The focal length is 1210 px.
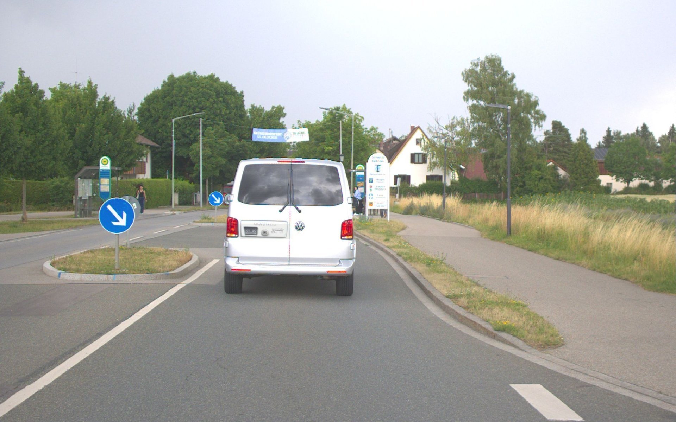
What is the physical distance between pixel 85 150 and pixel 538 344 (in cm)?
5427

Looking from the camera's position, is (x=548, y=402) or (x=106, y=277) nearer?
(x=548, y=402)

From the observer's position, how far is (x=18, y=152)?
47074 millimetres

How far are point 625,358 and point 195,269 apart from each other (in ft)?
35.9

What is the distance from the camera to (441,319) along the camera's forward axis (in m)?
14.7

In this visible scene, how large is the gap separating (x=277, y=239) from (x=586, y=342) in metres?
5.34

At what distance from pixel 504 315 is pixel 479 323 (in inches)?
21.3

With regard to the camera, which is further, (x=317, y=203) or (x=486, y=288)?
(x=486, y=288)

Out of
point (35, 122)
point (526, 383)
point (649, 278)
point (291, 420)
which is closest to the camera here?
point (291, 420)

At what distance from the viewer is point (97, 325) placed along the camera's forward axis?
42.5 feet

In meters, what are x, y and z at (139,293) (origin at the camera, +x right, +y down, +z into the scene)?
(-2.75, 1.21, 16.91)

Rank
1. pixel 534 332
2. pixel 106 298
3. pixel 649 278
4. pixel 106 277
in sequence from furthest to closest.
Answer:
pixel 649 278
pixel 106 277
pixel 106 298
pixel 534 332

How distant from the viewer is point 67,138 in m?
54.8

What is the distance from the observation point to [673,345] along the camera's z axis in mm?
12229

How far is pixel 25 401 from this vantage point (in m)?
8.45

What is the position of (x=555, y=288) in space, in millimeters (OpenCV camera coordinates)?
(3412, 1269, 18741)

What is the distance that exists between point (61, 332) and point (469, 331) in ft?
14.7

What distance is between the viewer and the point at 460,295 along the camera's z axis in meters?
16.4

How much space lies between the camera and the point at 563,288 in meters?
18.8

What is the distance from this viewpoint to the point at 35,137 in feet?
156

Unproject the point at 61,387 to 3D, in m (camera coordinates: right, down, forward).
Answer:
(-2.08, 1.37, 9.16)

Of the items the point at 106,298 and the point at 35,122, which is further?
the point at 35,122

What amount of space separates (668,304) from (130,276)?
834 centimetres
